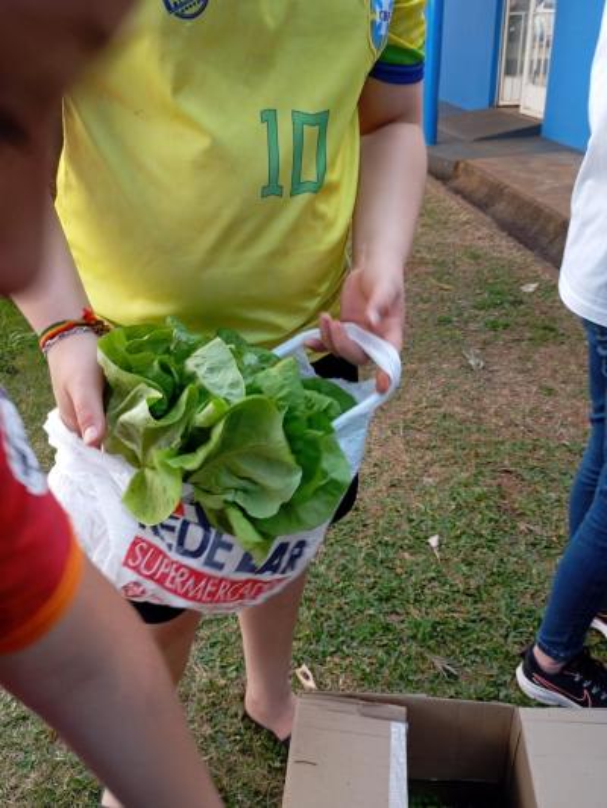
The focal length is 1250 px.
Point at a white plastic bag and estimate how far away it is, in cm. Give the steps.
Pixel: (188, 533)
Opposite edges: (91, 558), (398, 381)
Size in pixels = √((398 − 91)² + (558 − 381)²) = 354 px
Actual size ≈ 33.8 cm
Depth = focal length × actual size / size in pixels = 1250 × 33.8 / 354 = 119.4 cm
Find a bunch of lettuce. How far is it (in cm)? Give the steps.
Pixel: (223, 432)
Opposite edges: (99, 356), (339, 501)
Size in pixels = √((339 − 99)² + (501 − 356)²) = 280 px
Actual size ≈ 26.0 cm
Depth = focal length × actual size / size in pixels = 1250 × 26.0 / 280 = 116.1 cm
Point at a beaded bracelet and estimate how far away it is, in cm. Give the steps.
Pixel: (72, 330)
Opposite edges: (38, 340), (103, 321)
Size in pixels = √((103 − 38)² + (340 − 321)²) = 68 px
Actual size ≈ 6.3 cm
Depth = focal length × actual size / size in pixels = 1250 × 6.3 / 68 = 115.8 cm
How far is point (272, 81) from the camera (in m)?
1.147
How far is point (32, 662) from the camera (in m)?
0.850
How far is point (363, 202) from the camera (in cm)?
134.3
